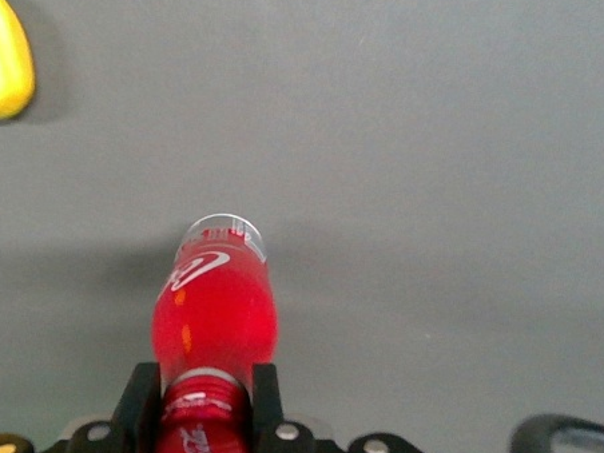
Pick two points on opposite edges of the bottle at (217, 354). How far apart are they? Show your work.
True size ≈ 4.1 cm
Opposite edges: (155, 354), (271, 354)
Size in pixels = 271 - 155 = 116 px
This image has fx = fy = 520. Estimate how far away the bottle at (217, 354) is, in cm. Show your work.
Distance = focal length × true size / size in pixels = 520 × 4.1 / 116 = 18.4 cm
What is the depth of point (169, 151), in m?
0.351
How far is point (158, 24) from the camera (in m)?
0.329
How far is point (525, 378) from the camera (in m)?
0.404
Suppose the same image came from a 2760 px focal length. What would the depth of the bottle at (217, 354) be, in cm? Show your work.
Distance = focal length × true size / size in pixels = 2760 × 4.1 / 116 = 97.6 cm
